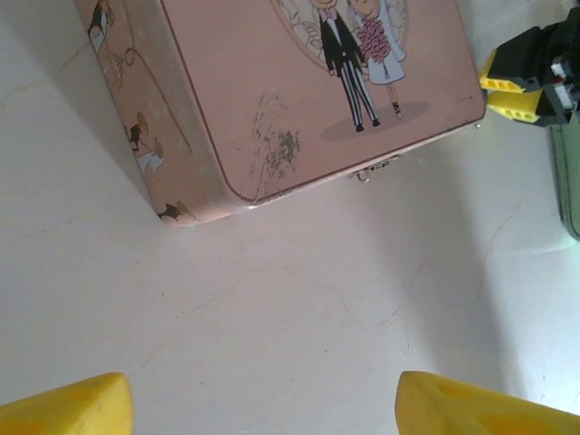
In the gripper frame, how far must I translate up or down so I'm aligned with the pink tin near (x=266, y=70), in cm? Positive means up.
+6.4
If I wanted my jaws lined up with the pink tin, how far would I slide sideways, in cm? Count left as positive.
-0.2
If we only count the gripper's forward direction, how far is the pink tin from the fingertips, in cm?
13.5
